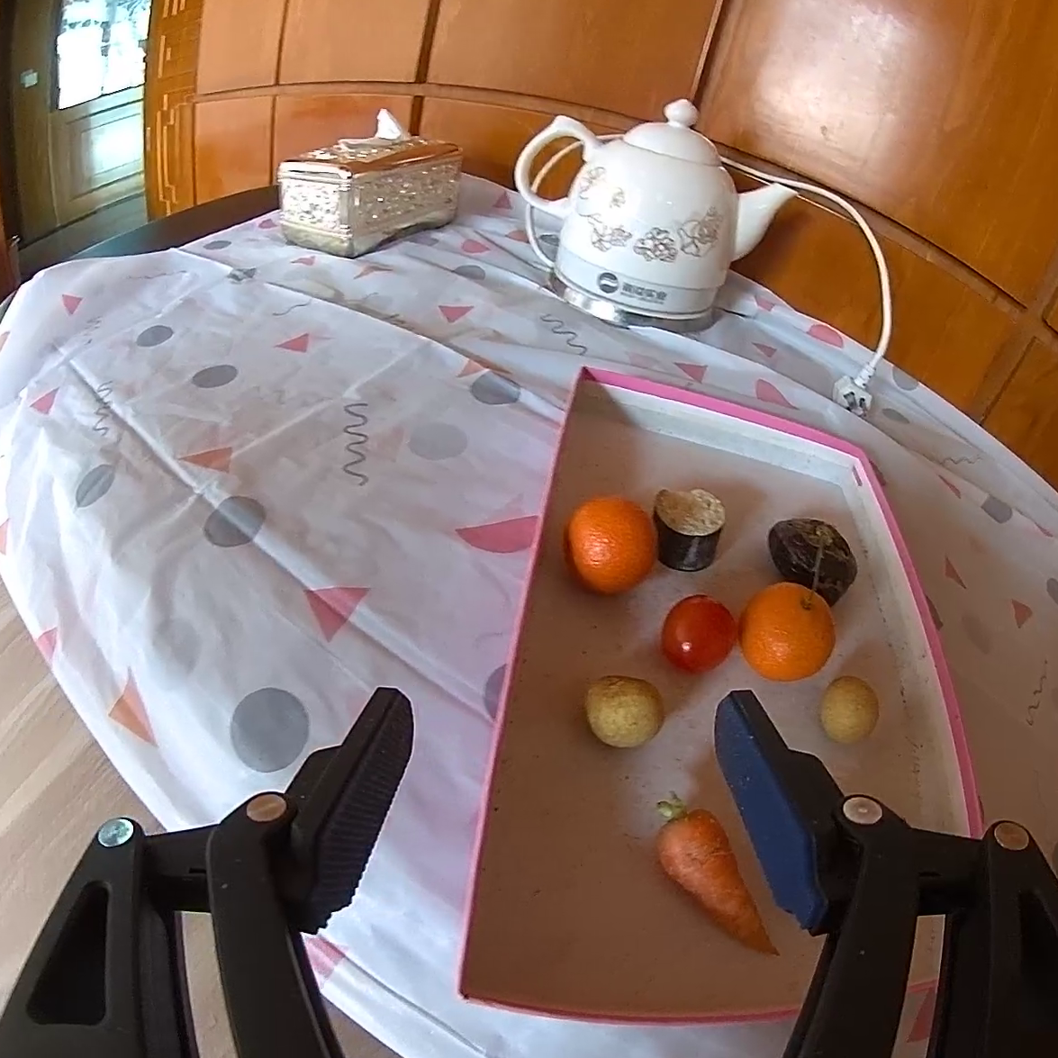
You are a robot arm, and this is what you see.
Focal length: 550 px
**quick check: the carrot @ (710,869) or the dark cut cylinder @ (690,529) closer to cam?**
The carrot

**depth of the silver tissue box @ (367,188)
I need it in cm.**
40.5 cm

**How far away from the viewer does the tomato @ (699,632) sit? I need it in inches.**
7.8 in

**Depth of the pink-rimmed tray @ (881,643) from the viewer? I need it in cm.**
24.2 cm

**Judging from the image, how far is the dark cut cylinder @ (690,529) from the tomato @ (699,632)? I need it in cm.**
5.2 cm

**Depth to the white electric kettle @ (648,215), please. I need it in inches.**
14.1 in

